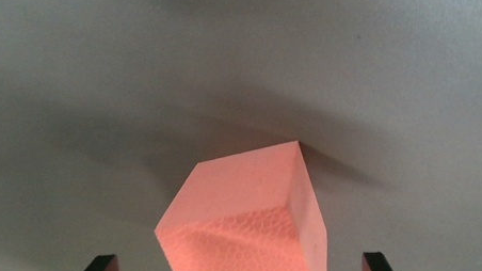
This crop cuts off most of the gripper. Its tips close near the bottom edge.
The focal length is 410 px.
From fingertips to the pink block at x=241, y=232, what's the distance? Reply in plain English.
Measured at the fingertips, my distance to the pink block at x=241, y=232 is 0.011m.

